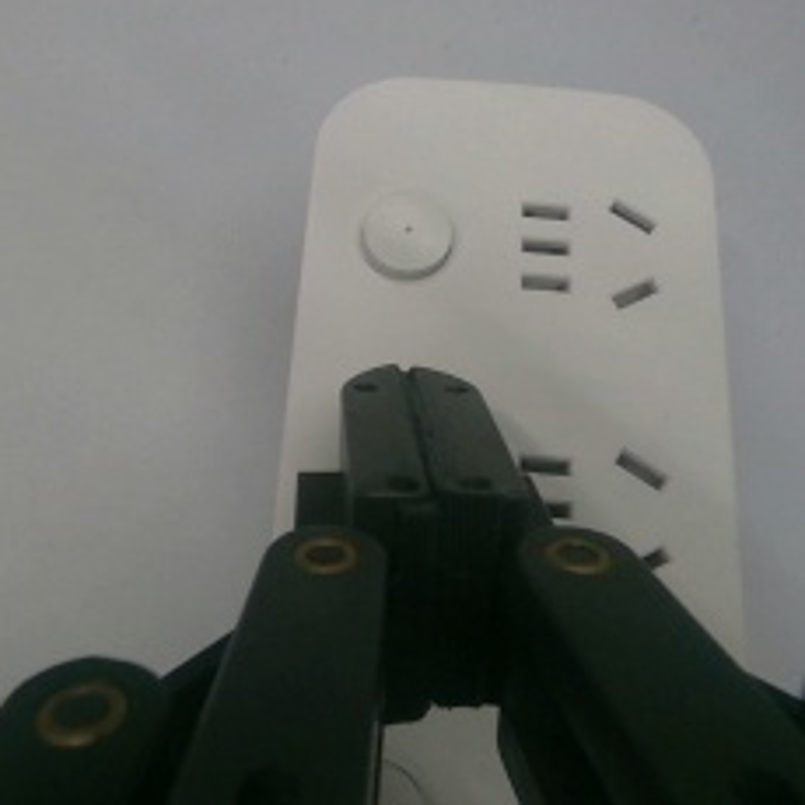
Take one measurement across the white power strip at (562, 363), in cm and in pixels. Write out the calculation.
Real span ≈ 6.5 cm
Opposite edges: (296, 333), (727, 382)
Span in the image = sqrt((727 - 296)^2 + (382 - 333)^2) = 434 px
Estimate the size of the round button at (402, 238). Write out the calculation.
Real span ≈ 1.4 cm
Opposite edges: (362, 238), (453, 238)
Span in the image = 453 - 362 = 91 px
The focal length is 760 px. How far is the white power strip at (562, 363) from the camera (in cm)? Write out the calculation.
Depth = focal length * real span / span in the image = 760 * 6.5 / 434 = 11.4 cm
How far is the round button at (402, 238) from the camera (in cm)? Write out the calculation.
Depth = focal length * real span / span in the image = 760 * 1.4 / 91 = 11.7 cm
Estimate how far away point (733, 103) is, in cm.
16.7
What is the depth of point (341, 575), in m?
0.068
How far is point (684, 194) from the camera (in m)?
0.122
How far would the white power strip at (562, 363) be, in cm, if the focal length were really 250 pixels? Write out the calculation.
Depth = focal length * real span / span in the image = 250 * 6.5 / 434 = 3.7 cm
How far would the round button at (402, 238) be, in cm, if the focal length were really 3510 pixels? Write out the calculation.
Depth = focal length * real span / span in the image = 3510 * 1.4 / 91 = 54.0 cm
